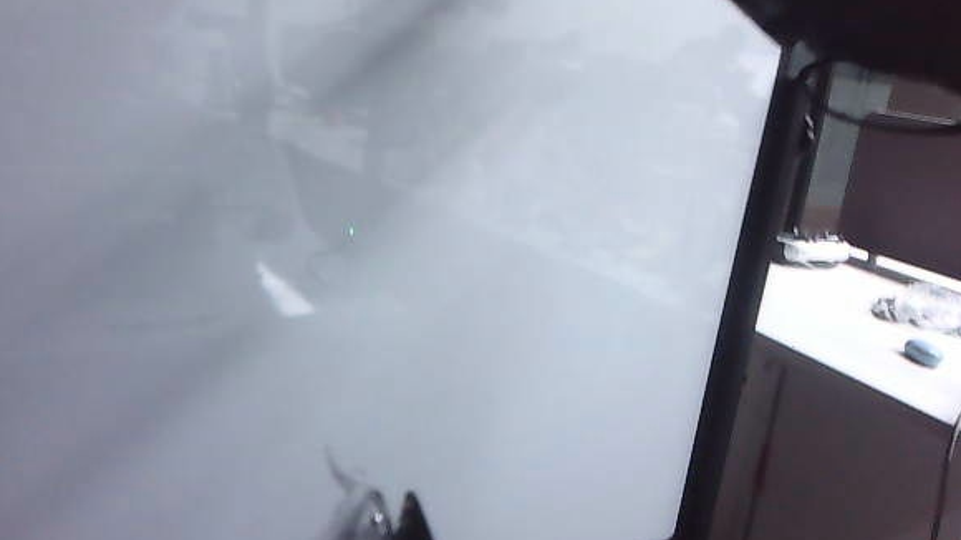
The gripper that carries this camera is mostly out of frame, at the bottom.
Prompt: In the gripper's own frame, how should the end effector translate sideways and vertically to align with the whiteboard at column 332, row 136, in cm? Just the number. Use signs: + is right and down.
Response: -7.1, 9.3

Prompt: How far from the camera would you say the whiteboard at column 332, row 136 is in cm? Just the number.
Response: 44.7

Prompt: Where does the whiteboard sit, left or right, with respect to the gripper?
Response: left

